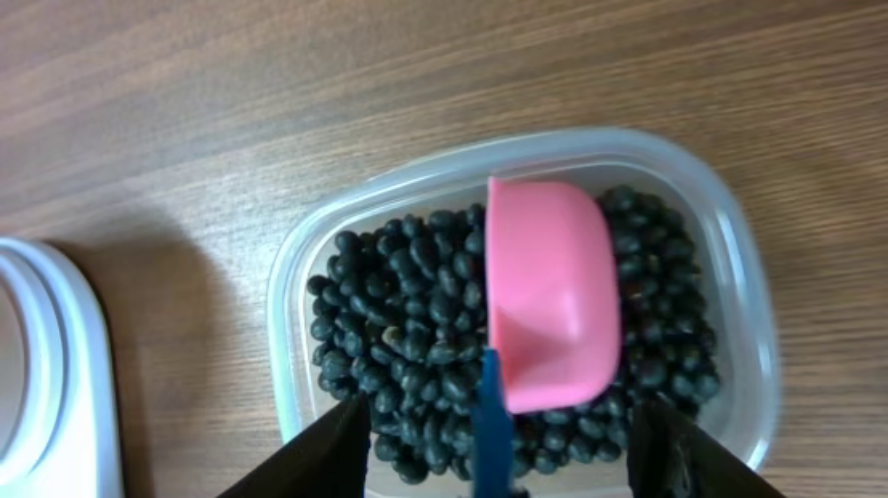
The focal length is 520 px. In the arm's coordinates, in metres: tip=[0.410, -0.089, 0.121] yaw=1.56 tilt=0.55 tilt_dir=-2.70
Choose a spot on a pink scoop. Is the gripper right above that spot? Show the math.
Pink scoop: pixel (553, 300)
Going straight down, the gripper lands at: (552, 375)
Error right in the picture ≈ 0.001 m
Error up in the picture ≈ 0.020 m
Picture right, in the arm's axes = (cos(yaw), sin(yaw)) = (cos(1.56), sin(1.56)) = (0.011, 1.000)
Picture up, in the arm's axes = (-sin(yaw), cos(yaw)) = (-1.000, 0.011)
Move = error right * picture right + error up * picture up = 0.001 * (0.011, 1.000) + 0.020 * (-1.000, 0.011) = (-0.020, 0.001) m
Target = tip + move = (0.410, -0.089) + (-0.020, 0.001) = (0.390, -0.088) m
Length of the move = sqrt((-0.020)^2 + 0.001^2) = 0.02002 m
Lined up (within 0.02 m)? 0.02002 >= 0.02, so no
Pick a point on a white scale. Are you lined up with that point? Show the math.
White scale: pixel (58, 413)
Going straight down, the gripper lands at: (552, 375)
Error right in the picture ≈ -0.281 m
Error up in the picture ≈ -0.052 m
Picture right, in the arm's axes = (cos(yaw), sin(yaw)) = (cos(1.56), sin(1.56)) = (0.011, 1.000)
Picture up, in the arm's axes = (-sin(yaw), cos(yaw)) = (-1.000, 0.011)
Move = error right * picture right + error up * picture up = -0.281 * (0.011, 1.000) + (-0.052) * (-1.000, 0.011) = (0.049, -0.282) m
Target = tip + move = (0.410, -0.089) + (0.049, -0.282) = (0.459, -0.371) m
Length of the move = sqrt(0.049^2 + (-0.282)^2) = 0.286 m
Lined up (within 0.02 m)? 0.286 >= 0.02, so no
